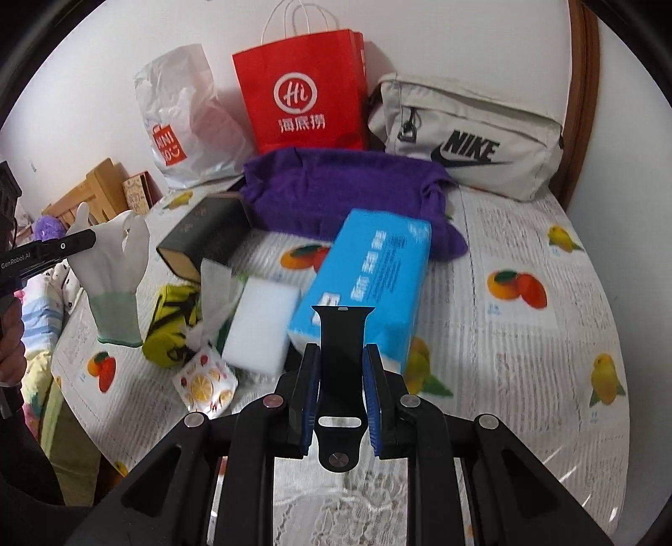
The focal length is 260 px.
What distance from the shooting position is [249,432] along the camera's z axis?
2.41 inches

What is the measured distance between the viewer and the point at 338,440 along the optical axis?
10.5 cm

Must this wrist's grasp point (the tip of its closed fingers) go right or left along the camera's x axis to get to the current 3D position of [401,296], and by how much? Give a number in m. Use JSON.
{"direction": "right", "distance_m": 0.045}

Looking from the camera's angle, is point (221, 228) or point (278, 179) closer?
point (221, 228)

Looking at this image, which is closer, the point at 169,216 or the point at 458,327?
the point at 458,327

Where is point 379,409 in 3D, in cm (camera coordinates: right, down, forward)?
(1.2, 4.0, 7.6)

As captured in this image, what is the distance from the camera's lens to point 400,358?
16.7cm

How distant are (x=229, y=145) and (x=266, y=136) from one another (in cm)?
8.0

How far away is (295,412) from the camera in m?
0.07

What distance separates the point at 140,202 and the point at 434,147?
0.99 m

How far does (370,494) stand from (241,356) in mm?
151

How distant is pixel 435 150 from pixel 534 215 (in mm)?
203

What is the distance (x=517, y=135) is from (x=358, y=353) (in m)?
0.44

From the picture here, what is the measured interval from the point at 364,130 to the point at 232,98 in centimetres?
35.4

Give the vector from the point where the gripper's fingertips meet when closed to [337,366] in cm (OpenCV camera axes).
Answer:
(-0.3, 0.0, -1.5)

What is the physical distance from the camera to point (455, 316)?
0.24 meters

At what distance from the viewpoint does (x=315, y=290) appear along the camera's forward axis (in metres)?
0.21

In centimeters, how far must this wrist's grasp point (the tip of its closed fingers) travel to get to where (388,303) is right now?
7.3

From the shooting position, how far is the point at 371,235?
0.778 ft

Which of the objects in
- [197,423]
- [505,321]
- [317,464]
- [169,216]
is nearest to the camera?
[197,423]

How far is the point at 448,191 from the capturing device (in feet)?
1.25

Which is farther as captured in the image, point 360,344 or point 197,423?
point 360,344

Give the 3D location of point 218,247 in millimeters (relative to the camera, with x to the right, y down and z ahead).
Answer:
(-156, -48, 300)

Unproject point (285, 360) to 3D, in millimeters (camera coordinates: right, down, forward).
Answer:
(-50, 68, 222)

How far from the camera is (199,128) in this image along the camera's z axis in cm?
38.1

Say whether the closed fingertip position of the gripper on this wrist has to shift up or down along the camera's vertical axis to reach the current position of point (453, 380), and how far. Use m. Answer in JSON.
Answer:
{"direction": "down", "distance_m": 0.046}

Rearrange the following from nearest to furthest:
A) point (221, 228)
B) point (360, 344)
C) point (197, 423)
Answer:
1. point (197, 423)
2. point (360, 344)
3. point (221, 228)
